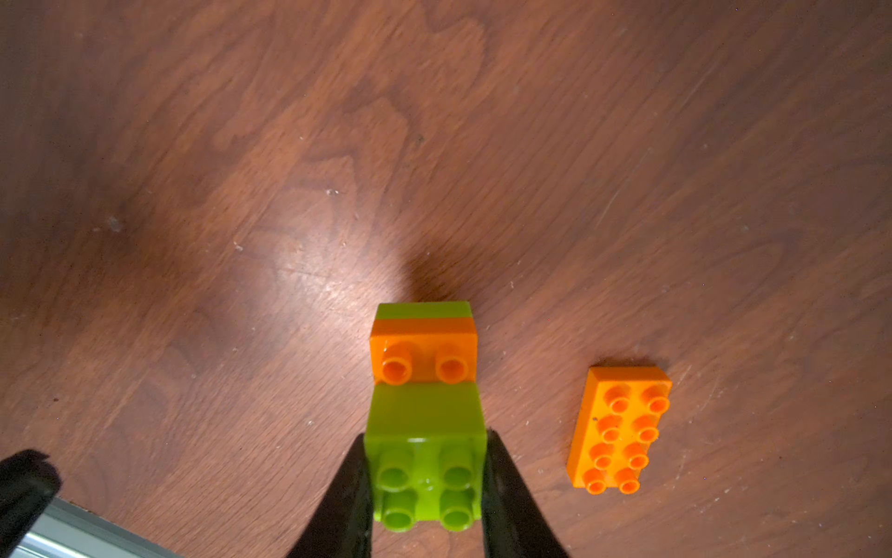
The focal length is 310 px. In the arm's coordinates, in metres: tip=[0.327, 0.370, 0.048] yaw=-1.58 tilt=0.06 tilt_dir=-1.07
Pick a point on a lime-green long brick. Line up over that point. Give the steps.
Lime-green long brick: pixel (425, 433)
Where the gripper would land: (433, 452)
Offset right in the picture ≈ -0.002 m
Offset up in the picture ≈ 0.017 m
Picture right, in the arm's axes = (cos(yaw), sin(yaw)) = (cos(-1.58), sin(-1.58)) = (-0.009, -1.000)
Picture up, in the arm's axes = (-sin(yaw), cos(yaw)) = (1.000, -0.009)
Move = offset right · picture right + offset up · picture up = -0.002 · (-0.009, -1.000) + 0.017 · (1.000, -0.009) = (0.017, 0.002) m
Goal = tip + move = (0.327, 0.370) + (0.017, 0.002) = (0.344, 0.372) m
Distance to move = √(0.017² + 0.002²) = 0.017 m
Already lined up (within 0.02 m)? 0.017 < 0.02, so yes
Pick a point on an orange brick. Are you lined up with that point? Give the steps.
Orange brick: pixel (627, 394)
Where the gripper would land: (433, 452)
Offset right in the picture ≈ 0.083 m
Offset up in the picture ≈ -0.011 m (as if seen from straight overhead; perspective puts the point's pixel above the landing spot)
Picture right, in the arm's axes = (cos(yaw), sin(yaw)) = (cos(-1.58), sin(-1.58)) = (-0.009, -1.000)
Picture up, in the arm's axes = (-sin(yaw), cos(yaw)) = (1.000, -0.009)
Move = offset right · picture right + offset up · picture up = 0.083 · (-0.009, -1.000) + (-0.011) · (1.000, -0.009) = (-0.012, -0.083) m
Goal = tip + move = (0.327, 0.370) + (-0.012, -0.083) = (0.315, 0.287) m
Distance to move = √((-0.012)² + (-0.083)²) = 0.084 m
Lined up (within 0.02 m)? 0.084 ≥ 0.02, so no
